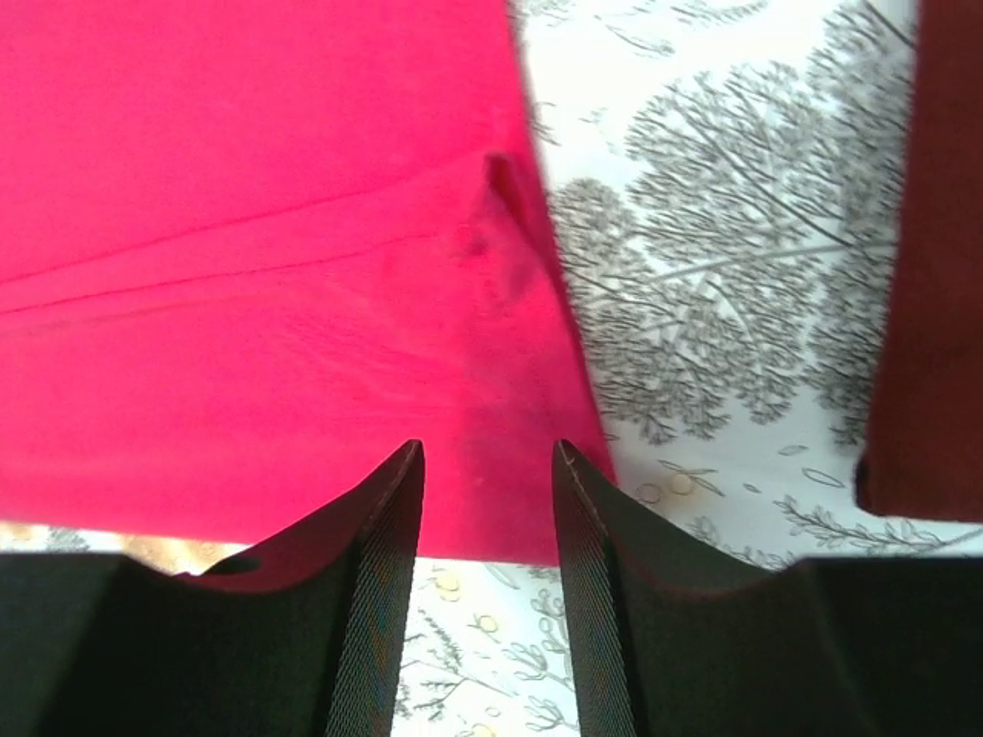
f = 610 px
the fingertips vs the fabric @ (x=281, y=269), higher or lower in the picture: lower
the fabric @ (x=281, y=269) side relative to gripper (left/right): left
